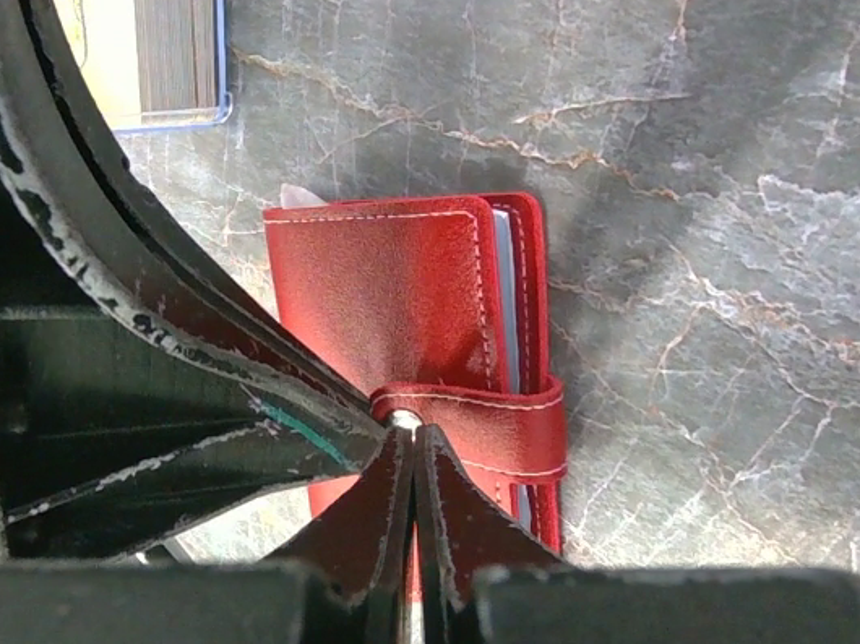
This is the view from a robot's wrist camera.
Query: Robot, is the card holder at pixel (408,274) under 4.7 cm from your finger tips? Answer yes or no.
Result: yes
